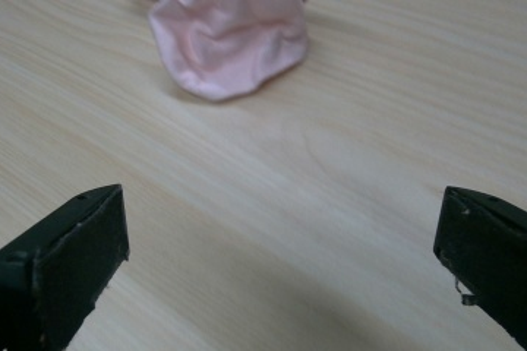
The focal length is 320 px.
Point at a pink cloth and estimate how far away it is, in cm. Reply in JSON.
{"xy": [211, 54], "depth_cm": 20.2}
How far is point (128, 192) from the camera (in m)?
0.170
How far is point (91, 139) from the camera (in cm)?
18.8
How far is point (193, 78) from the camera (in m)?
0.197
